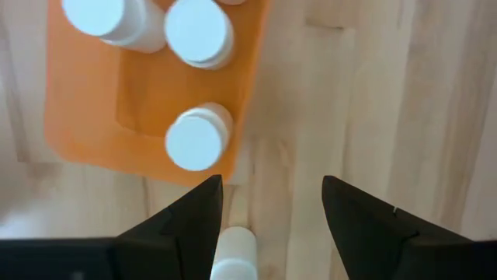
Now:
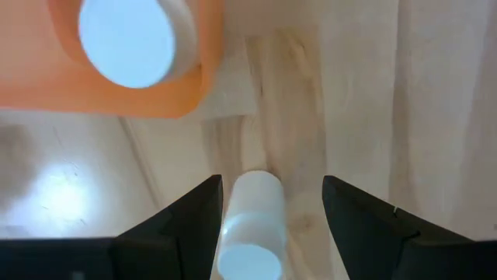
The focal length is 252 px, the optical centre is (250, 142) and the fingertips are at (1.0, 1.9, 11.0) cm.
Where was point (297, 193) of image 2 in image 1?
[266, 246]
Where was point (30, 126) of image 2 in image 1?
[65, 166]
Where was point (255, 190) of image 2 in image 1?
[236, 242]
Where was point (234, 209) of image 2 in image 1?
[220, 255]
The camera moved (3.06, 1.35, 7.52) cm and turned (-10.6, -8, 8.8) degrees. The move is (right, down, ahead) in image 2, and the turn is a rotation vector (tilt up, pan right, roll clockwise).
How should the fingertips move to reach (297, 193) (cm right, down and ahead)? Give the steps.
Same point in image 1: (266, 246)
Lens distortion: small
Without the rotation = (266, 246) rotated by (10.6, 8, -8.8) degrees = (312, 190)
Shift in x = 312 - 297 = 15 px
Pixels from centre = 312 - 250 = 62 px
Depth = (focal length · move right - pixels from centre · move ahead) / shift = (252 · 3.06 - 62 · 7.52) / 15 = (771.12 - 466.24) / 15 = 304.88 / 15 = 20.3 cm
Right of the camera = (x - centre x) · depth / focal length = (297 - 250) · 20.3 / 252 = 3.8 cm
Down from the camera = (y - centre y) · depth / focal length = (193 - 142) · 20.3 / 252 = 4.1 cm
From the fingertips = (right, down, depth) - fingertips = (3.8, 4.1, 20.3) - (1.0, 1.9, 11.0) = (2.8, 2.2, 9.3) cm
Is that point where the fingertips would close? no
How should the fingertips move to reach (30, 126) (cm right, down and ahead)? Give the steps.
Same point in image 1: (65, 166)
Lens distortion: small
Without the rotation = (65, 166) rotated by (10.6, 8, -8.8) degrees = (117, 142)
Shift in x = 117 - 30 = 87 px
Pixels from centre = 117 - 250 = -133 px
Depth = (focal length · move right - pixels from centre · move ahead) / shift = (252 · 3.06 - (-133) · 7.52) / 87 = (771.12 - (-1000.16)) / 87 = 1771.28 / 87 = 20.4 cm
Right of the camera ≈ -18.1 cm
Down from the camera ≈ -1.3 cm
From the fingertips = (right, down, depth) - fingertips = (-18.1, -1.3, 20.4) - (1.0, 1.9, 11.0) = (-19.1, -3.2, 9.4) cm
Is that point where the fingertips would close? no
